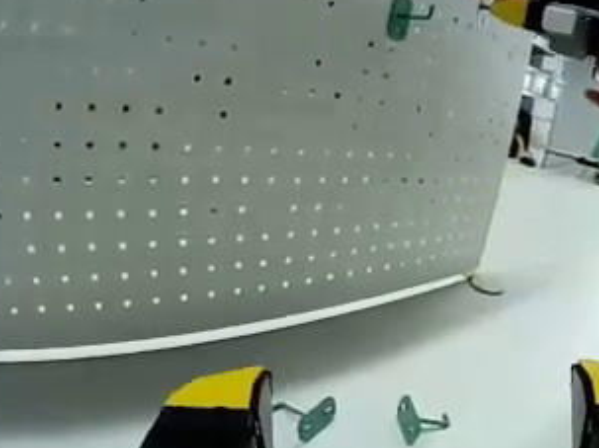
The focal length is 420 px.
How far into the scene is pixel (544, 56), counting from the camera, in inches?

144.1

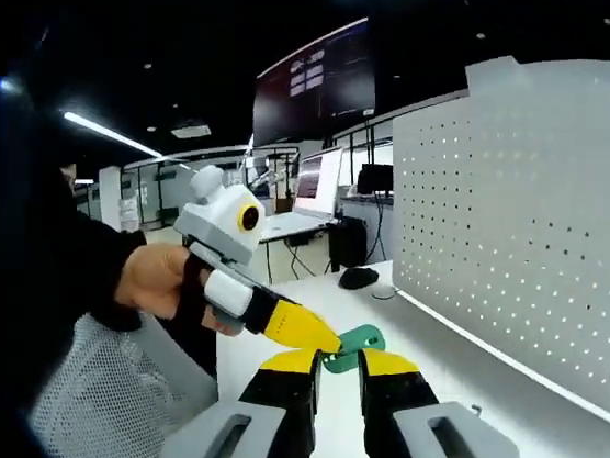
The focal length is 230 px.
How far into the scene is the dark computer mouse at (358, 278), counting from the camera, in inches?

21.1

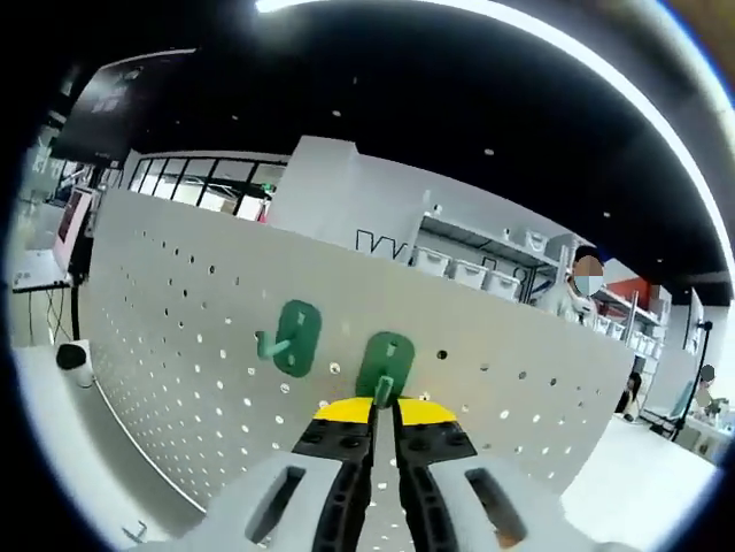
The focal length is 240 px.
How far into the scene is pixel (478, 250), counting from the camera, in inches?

99.8

